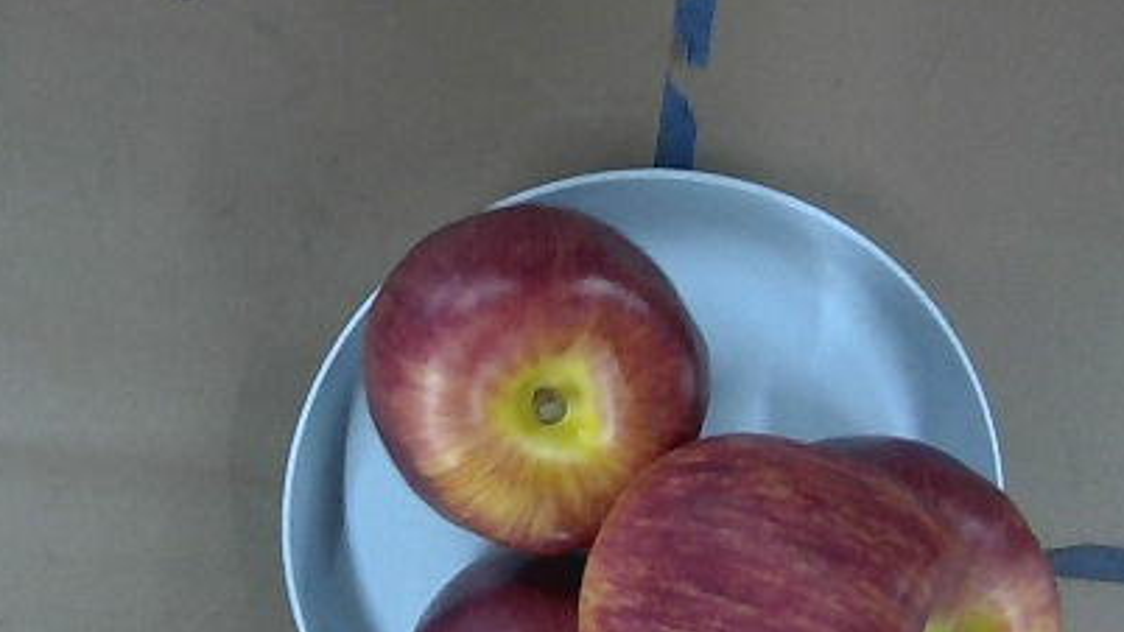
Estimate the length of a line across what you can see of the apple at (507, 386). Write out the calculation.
True size ≈ 7.0 cm
Edges: (411, 483), (642, 251)
Size in the image = √((642 − 411)² + (483 − 251)²) = 327 px
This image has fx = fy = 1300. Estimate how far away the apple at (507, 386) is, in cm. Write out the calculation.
Distance = focal length × true size ÷ size in the image = 1300 × 7.0 ÷ 327 = 27.8 cm
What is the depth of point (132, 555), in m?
0.35
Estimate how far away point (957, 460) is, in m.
0.33
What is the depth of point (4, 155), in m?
0.33
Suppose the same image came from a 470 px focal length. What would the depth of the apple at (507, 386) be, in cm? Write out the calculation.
Distance = focal length × true size ÷ size in the image = 470 × 7.0 ÷ 327 = 10.1 cm
